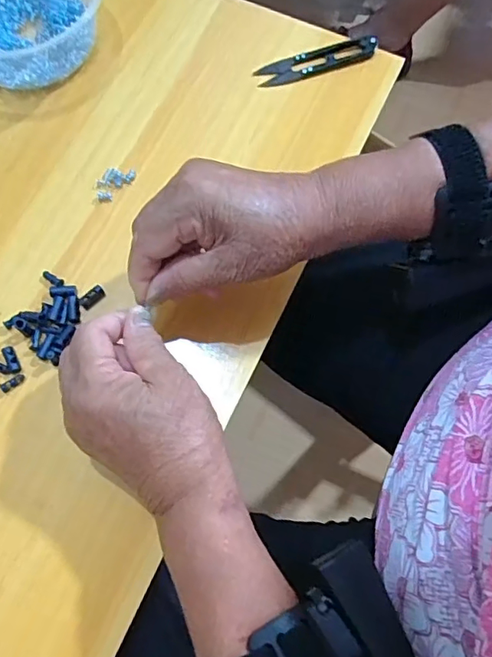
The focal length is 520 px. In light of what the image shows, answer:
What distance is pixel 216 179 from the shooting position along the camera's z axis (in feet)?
0.92

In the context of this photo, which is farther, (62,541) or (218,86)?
(218,86)

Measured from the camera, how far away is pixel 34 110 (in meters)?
0.41

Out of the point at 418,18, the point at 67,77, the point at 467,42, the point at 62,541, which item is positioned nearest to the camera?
the point at 62,541

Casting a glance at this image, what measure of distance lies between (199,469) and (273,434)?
1.905ft

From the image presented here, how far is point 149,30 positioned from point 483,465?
41.5cm

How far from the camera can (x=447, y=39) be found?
3.526 ft

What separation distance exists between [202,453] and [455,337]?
0.706 ft

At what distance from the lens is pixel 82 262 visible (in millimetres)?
375

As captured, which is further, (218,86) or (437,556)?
(218,86)

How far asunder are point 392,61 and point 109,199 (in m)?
0.26

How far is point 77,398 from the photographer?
0.888 ft

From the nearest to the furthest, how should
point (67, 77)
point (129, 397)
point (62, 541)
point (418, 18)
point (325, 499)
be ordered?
point (129, 397) → point (62, 541) → point (67, 77) → point (325, 499) → point (418, 18)

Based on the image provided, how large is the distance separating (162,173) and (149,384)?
0.19m

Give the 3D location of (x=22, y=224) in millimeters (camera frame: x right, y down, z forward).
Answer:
(-169, -78, 381)

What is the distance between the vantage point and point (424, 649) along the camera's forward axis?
0.857ft

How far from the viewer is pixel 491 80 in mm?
1104

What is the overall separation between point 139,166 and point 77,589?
0.985ft

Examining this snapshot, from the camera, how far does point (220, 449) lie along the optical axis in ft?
0.89

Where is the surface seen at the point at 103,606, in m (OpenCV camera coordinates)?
(-0.087, 0.170, 0.306)

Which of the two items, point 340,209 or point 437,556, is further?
point 340,209

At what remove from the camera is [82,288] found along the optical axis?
367 mm

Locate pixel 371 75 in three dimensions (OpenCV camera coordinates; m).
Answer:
(0.103, -0.209, 0.440)
